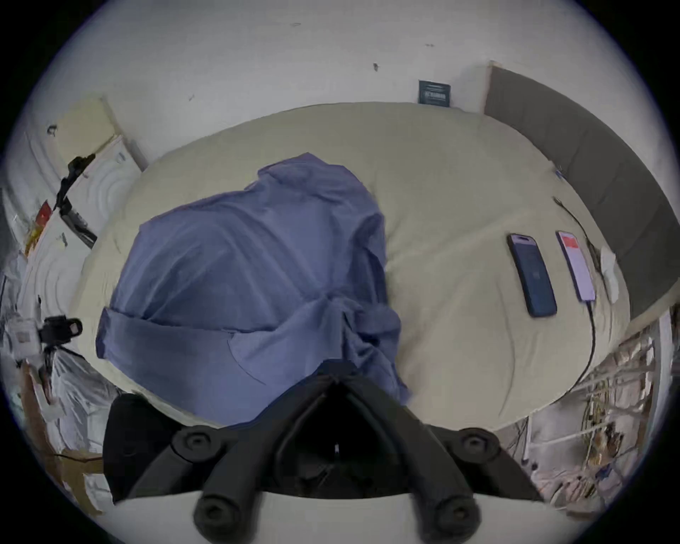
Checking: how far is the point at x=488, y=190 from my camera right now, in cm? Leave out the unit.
32.4
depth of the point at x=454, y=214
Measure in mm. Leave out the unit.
301
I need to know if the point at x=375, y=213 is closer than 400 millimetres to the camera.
Yes
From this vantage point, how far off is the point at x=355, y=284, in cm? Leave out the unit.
24.0
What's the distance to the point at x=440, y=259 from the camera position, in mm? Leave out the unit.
264
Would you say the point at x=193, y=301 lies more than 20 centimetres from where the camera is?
Yes
